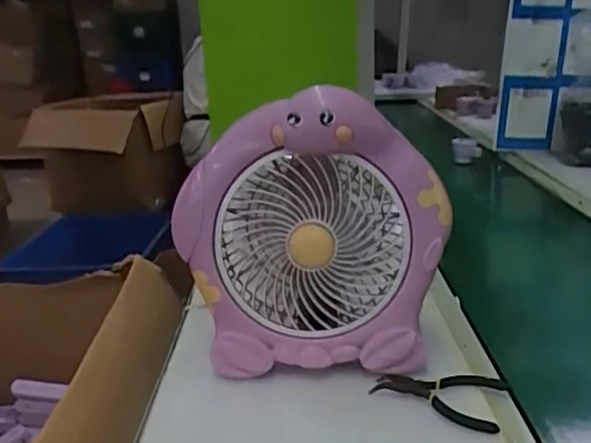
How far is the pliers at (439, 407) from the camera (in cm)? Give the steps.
Edges: (368, 393), (508, 385)
Physical size parallel to the image plane ≈ 12.6 cm
Size in the image = √((508 - 368)² + (393 - 385)²) = 140 px
Focal length ≈ 630 px
Depth = focal length · physical size / size in the image = 630 · 12.6 / 140 = 56.7 cm
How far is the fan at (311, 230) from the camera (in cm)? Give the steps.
Edges: (316, 84), (314, 367)
Physical size parallel to the image plane ≈ 28.3 cm
Size in the image = √((316 - 314)² + (367 - 84)²) = 283 px
Depth = focal length · physical size / size in the image = 630 · 28.3 / 283 = 63.0 cm
